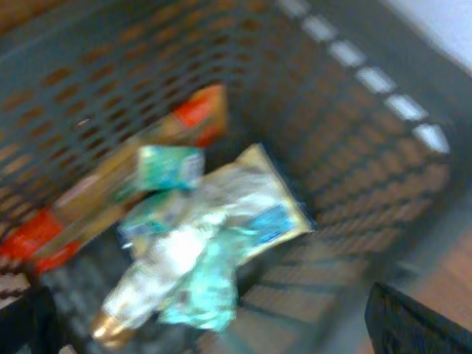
Tell me whether the jaws would still fall short of the dark basket located at (x=376, y=121) once pushed 15 cm along their axis. Reply YES or NO. Answer: YES
Do I correct left or right to get aligned with the dark basket located at (x=376, y=121)? Answer: right
